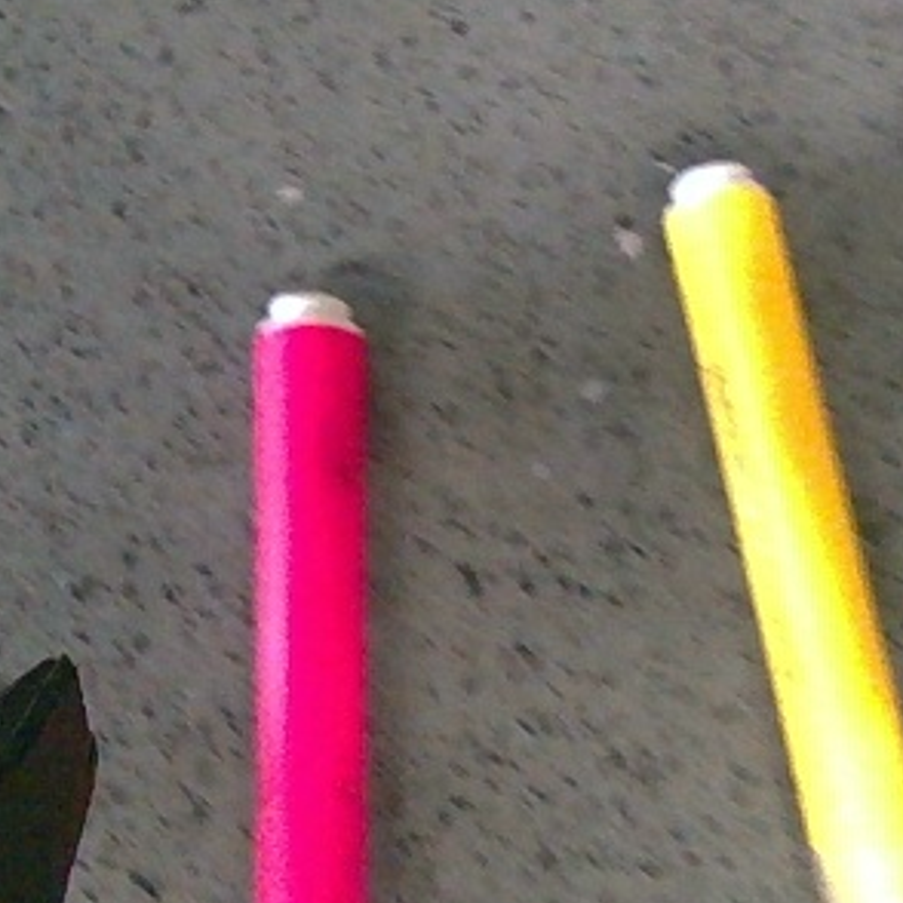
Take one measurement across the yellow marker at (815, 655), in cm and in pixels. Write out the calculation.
True size ≈ 1.5 cm
Opposite edges: (773, 666), (880, 640)
Size in the image = sqrt((880 - 773)^2 + (666 - 640)^2) = 110 px
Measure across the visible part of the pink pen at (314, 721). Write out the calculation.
True size ≈ 1.5 cm
Opposite edges: (256, 721), (363, 721)
Size in the image = 363 - 256 = 107 px
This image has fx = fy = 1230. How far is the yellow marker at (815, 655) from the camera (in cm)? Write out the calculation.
Depth = focal length * true size / size in the image = 1230 * 1.5 / 110 = 16.8 cm
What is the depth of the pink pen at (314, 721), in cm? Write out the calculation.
Depth = focal length * true size / size in the image = 1230 * 1.5 / 107 = 17.2 cm
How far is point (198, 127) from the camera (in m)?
0.201
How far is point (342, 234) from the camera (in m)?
0.194
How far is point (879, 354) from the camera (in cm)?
18.0
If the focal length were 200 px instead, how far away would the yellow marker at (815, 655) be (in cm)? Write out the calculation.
Depth = focal length * true size / size in the image = 200 * 1.5 / 110 = 2.7 cm
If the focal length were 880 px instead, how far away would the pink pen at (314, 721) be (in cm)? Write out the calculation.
Depth = focal length * true size / size in the image = 880 * 1.5 / 107 = 12.3 cm
